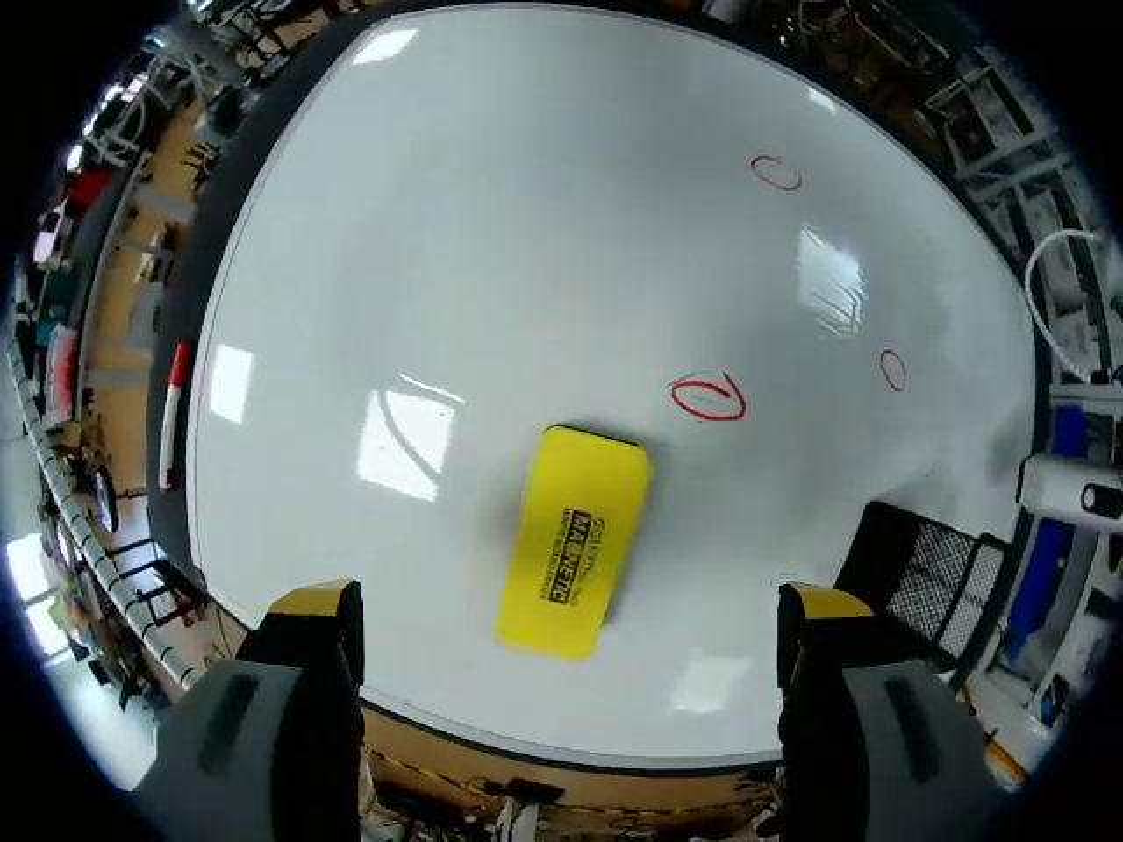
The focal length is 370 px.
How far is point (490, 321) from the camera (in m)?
0.17
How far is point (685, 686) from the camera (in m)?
0.18
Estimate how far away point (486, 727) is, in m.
0.19
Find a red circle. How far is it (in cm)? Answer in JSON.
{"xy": [755, 165], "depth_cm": 16.7}
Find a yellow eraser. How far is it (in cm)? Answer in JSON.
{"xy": [583, 500], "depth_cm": 15.2}
